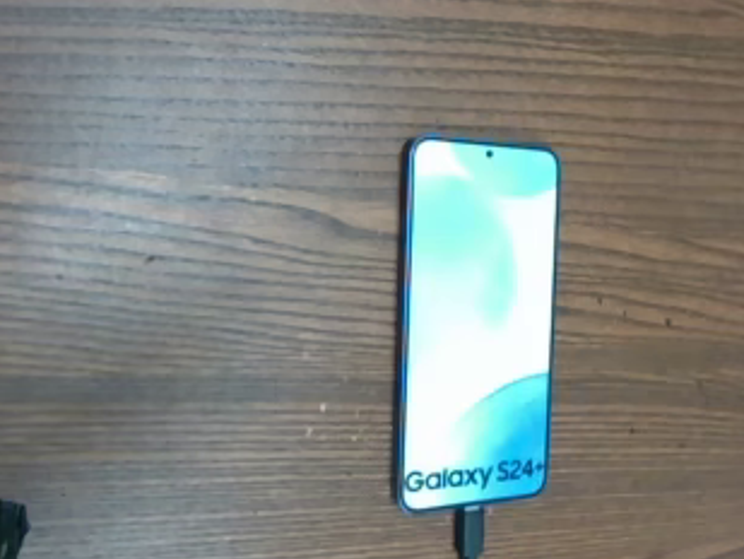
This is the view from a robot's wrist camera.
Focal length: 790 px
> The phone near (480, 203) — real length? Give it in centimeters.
Physically, the phone near (480, 203) is about 15.6 cm in length.
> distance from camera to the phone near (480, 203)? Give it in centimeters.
Along the camera's viewing axis, the phone near (480, 203) is 33.6 cm out.
